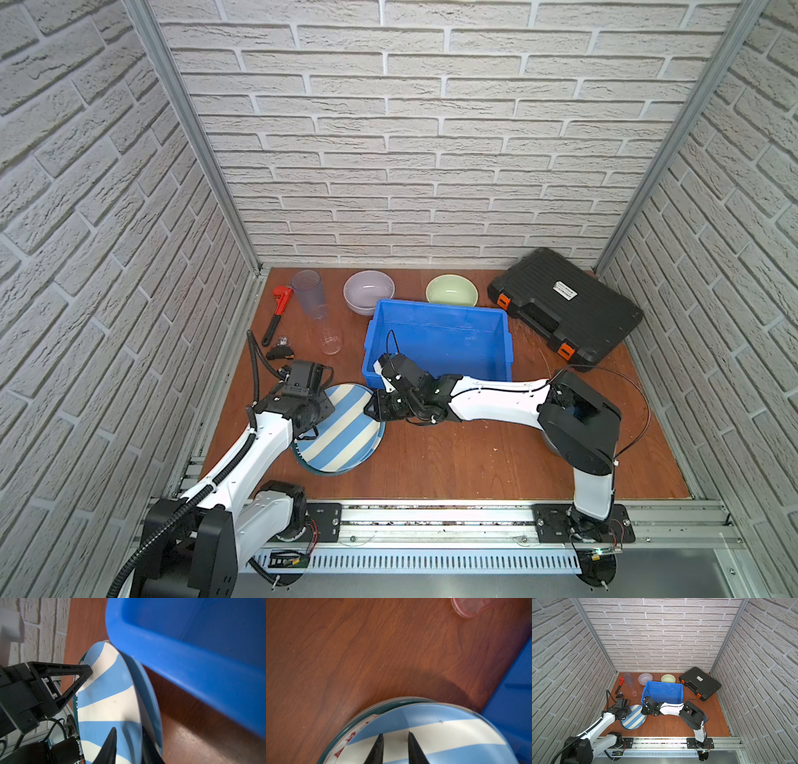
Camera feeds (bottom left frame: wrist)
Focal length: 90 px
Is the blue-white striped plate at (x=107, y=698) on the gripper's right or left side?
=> Left.
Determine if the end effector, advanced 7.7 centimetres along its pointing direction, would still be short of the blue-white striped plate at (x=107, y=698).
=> No.
